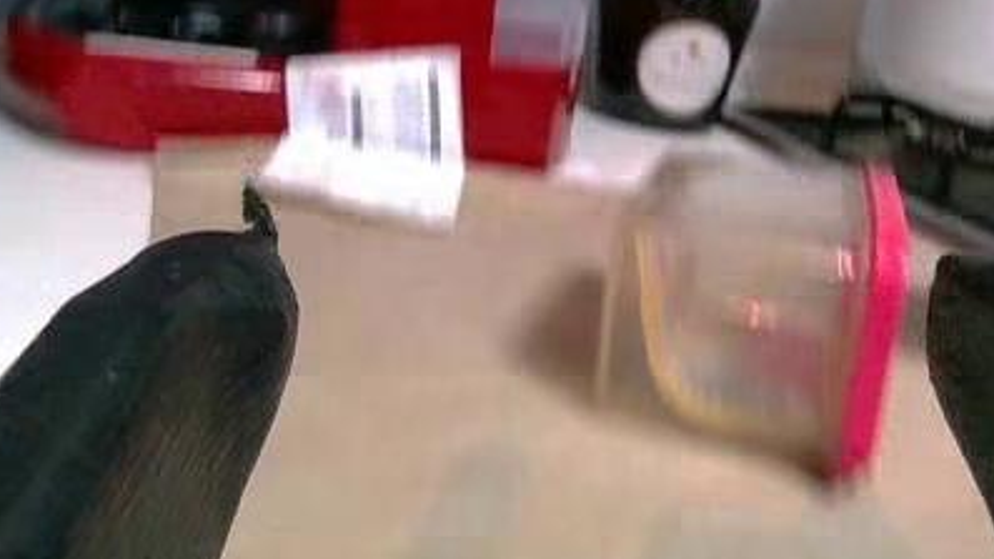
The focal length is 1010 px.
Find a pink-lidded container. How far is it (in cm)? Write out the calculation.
Pixel: (757, 274)
Endpoints: (608, 273), (898, 331)
Apparent size = sqrt((898 - 608)^2 + (331 - 273)^2) = 296 px
Physical size ≈ 6.7 cm
Distance = focal length * physical size / apparent size = 1010 * 6.7 / 296 = 22.9 cm
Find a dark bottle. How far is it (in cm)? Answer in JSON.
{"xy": [679, 1], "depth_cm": 59.0}
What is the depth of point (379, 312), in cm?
27.7
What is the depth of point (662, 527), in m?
0.197
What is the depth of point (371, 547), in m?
0.176
